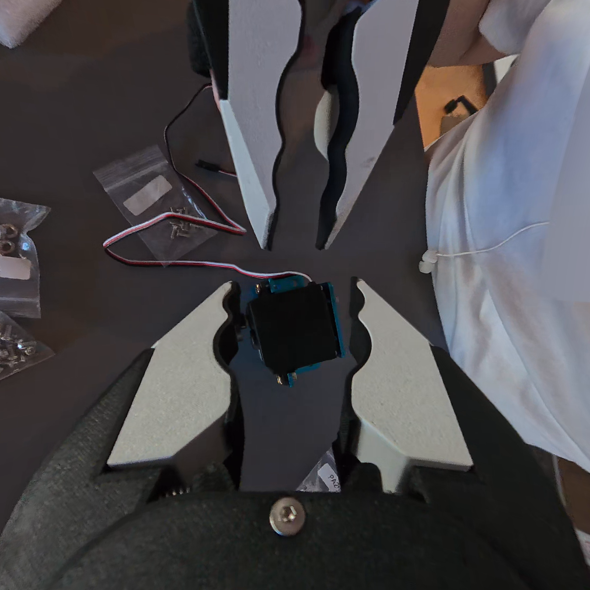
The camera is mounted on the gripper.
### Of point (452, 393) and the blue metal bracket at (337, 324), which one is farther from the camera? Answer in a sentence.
Between the blue metal bracket at (337, 324) and point (452, 393), the greater distance from the camera belongs to the blue metal bracket at (337, 324).

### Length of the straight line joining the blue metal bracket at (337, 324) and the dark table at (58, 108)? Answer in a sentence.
The actual distance between the blue metal bracket at (337, 324) and the dark table at (58, 108) is close to 0.193 m.

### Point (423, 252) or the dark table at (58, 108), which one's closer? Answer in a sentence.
Out of the dark table at (58, 108) and point (423, 252), closest to the camera is the dark table at (58, 108).

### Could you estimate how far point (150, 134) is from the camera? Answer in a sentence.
Judging by eye, point (150, 134) is 0.187 m from the camera.

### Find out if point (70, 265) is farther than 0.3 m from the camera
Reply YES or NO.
NO

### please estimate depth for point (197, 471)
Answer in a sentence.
From the viewpoint of this photo, point (197, 471) is 0.066 m away.

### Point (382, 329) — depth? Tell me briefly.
Point (382, 329) appears at a camera distance of 0.098 m.

